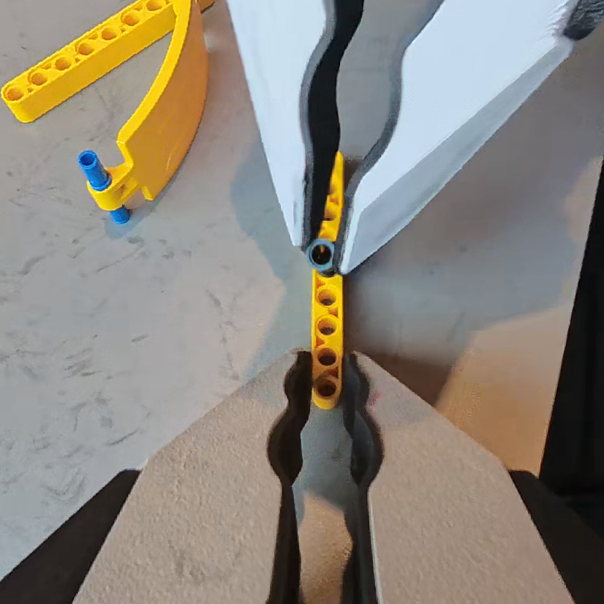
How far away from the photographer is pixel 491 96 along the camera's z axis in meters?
0.106

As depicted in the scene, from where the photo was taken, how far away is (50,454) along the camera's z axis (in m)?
0.147

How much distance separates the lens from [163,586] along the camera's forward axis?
7.0cm

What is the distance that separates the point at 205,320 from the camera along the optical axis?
0.529 feet

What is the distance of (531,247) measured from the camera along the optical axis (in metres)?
0.166

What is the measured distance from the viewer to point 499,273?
0.163 meters

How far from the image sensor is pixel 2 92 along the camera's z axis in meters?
0.185

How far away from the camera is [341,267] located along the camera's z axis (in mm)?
140
